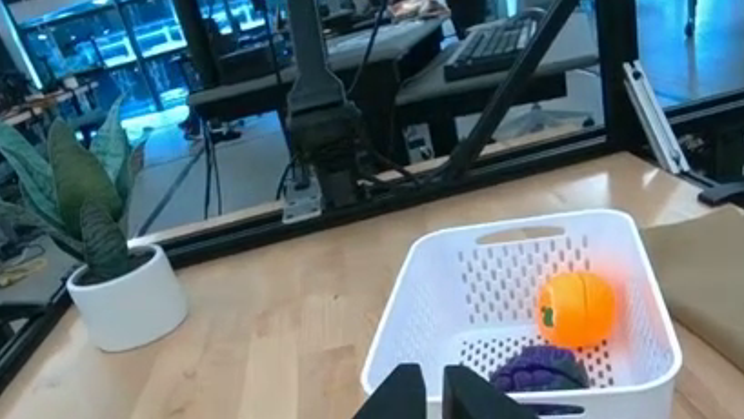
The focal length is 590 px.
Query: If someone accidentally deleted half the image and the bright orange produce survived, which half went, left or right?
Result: left
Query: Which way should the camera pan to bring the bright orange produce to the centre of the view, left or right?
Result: right
